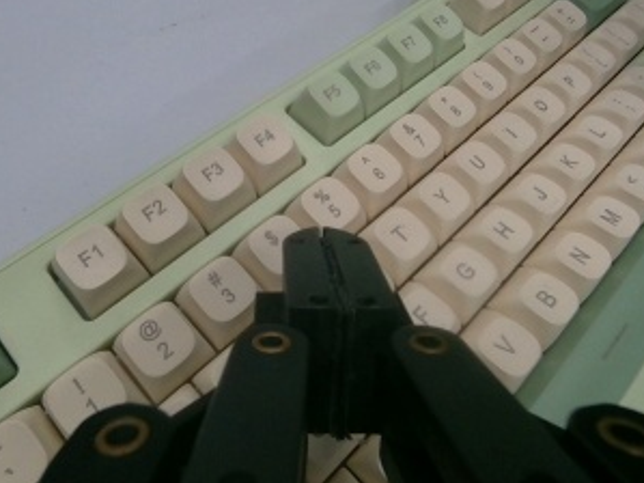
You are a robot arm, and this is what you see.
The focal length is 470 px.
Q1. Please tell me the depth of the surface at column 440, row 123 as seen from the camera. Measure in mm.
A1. 153 millimetres.

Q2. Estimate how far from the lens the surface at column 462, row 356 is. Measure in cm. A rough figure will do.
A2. 7 centimetres.

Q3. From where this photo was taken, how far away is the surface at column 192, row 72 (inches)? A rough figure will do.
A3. 8 inches.

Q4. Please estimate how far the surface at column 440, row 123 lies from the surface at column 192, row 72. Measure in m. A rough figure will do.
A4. 0.11 metres.

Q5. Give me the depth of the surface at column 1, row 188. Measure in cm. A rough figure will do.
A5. 16 centimetres.

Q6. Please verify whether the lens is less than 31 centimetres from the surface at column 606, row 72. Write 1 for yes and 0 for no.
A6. 1

